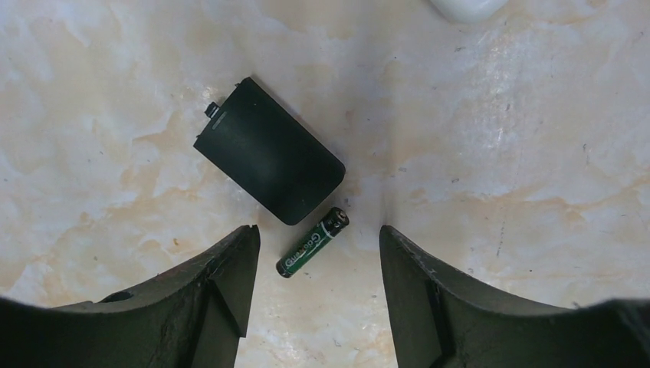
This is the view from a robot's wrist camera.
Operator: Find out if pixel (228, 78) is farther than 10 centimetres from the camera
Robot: Yes.
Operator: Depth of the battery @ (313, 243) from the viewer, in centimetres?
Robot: I'd say 15.1 centimetres.
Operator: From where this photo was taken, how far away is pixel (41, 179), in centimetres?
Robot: Looks like 16.3 centimetres.
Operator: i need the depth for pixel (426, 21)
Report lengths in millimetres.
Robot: I'd say 115 millimetres.
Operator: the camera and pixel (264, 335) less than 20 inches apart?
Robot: Yes.
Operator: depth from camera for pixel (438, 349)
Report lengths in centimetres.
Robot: About 7.3 centimetres from the camera.
